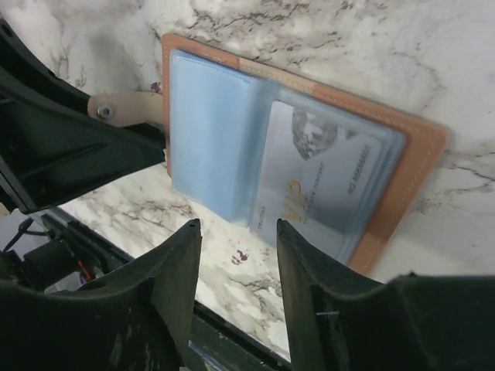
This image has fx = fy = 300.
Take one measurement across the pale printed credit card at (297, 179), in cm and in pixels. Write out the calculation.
True size ≈ 5.4 cm
Edges: (262, 168), (359, 201)
Size in pixels = √((359 - 262)² + (201 - 168)²) = 102 px
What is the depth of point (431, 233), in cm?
13.5
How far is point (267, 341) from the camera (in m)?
0.258
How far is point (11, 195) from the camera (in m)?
0.168
